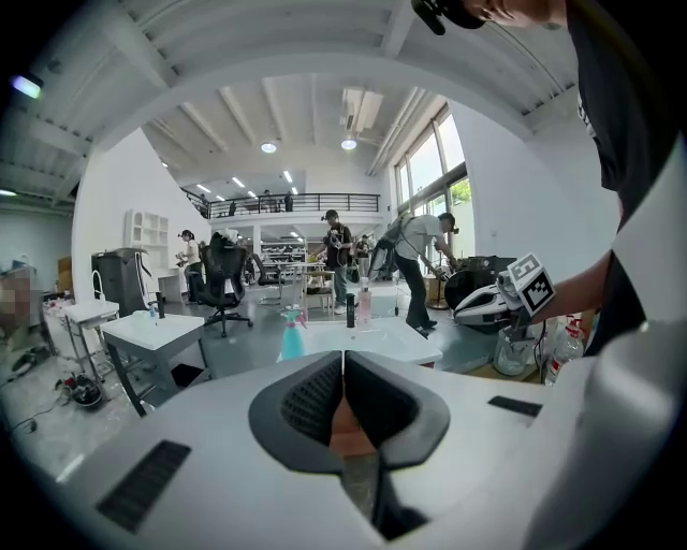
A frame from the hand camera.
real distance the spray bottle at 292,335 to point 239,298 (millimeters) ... 1623
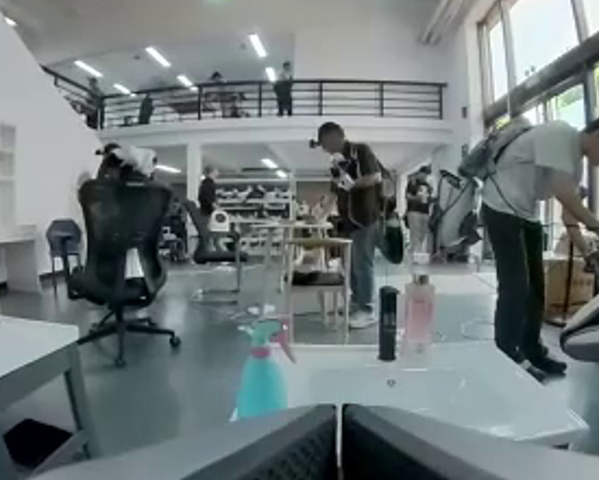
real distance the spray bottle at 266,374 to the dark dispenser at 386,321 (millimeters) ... 378
